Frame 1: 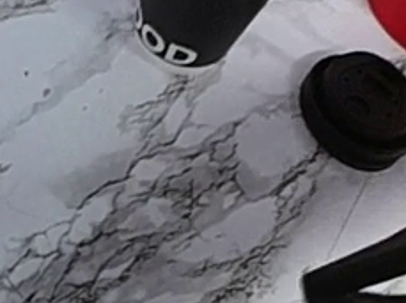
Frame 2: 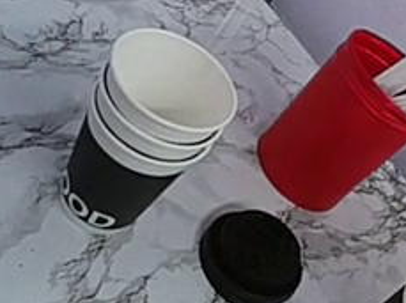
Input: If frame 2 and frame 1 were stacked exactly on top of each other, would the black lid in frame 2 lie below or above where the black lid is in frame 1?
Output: Below
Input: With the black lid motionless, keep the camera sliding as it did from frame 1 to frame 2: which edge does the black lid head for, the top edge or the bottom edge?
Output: The bottom edge
